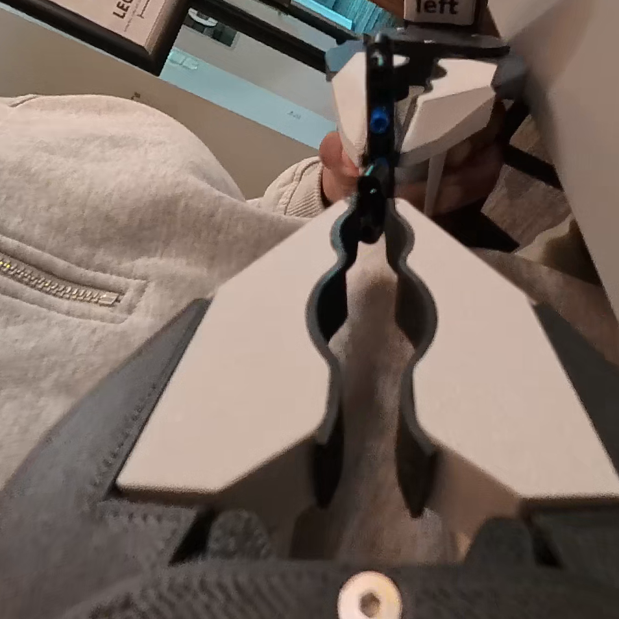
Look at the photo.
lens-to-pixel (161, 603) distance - 5.6 cm.
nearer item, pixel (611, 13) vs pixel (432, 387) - Pixel (432, 387).
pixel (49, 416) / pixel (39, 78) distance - 426.9 cm.
